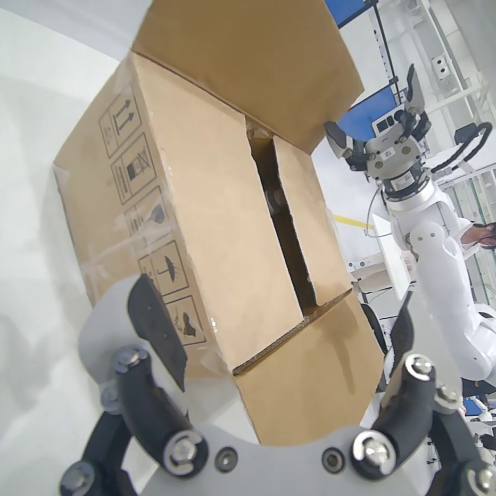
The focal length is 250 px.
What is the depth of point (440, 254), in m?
0.42
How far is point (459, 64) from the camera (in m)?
4.49
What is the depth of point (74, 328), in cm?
23.3
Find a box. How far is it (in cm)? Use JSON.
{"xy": [168, 170], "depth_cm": 17.0}
